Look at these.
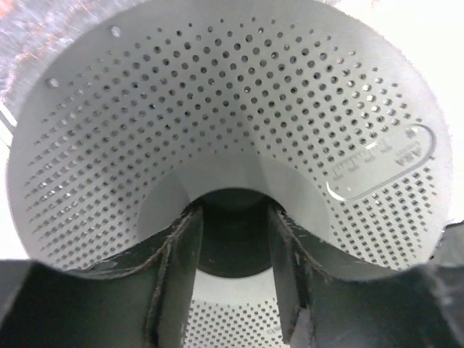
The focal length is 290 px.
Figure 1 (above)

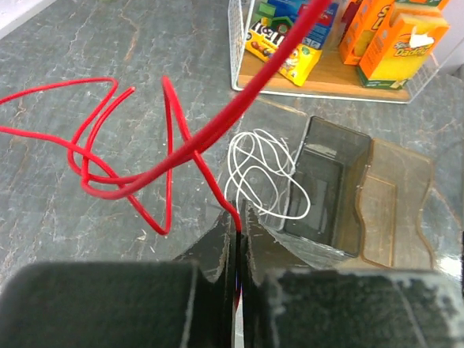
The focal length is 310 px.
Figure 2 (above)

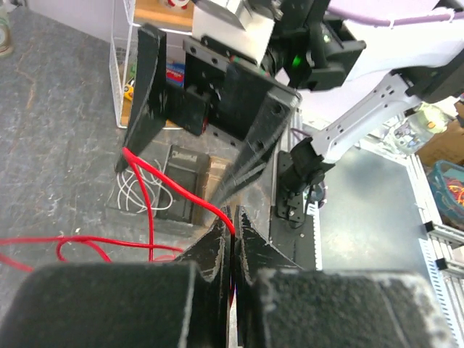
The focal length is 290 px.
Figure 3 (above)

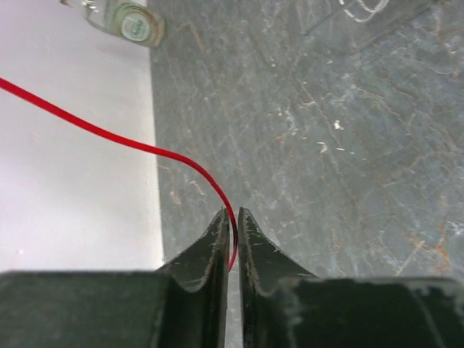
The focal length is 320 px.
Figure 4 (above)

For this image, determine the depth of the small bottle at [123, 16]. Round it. 54 cm
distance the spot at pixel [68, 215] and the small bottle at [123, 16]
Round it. 34 cm
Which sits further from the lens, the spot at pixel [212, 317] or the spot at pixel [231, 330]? The spot at pixel [231, 330]
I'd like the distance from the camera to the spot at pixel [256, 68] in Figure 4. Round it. 39 cm
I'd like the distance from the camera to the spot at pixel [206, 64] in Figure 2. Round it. 49 cm
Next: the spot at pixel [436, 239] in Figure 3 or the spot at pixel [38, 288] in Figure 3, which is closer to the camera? The spot at pixel [38, 288] in Figure 3
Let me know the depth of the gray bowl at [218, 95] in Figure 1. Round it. 12 cm
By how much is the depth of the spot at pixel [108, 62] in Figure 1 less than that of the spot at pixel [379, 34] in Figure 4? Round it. 16 cm
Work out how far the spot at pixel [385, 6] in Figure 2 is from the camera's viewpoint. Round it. 42 cm
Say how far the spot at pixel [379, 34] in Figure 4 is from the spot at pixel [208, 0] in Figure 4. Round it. 31 cm
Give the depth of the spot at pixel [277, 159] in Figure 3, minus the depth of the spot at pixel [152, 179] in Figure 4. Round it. 17 cm
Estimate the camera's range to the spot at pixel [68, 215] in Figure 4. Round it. 49 cm
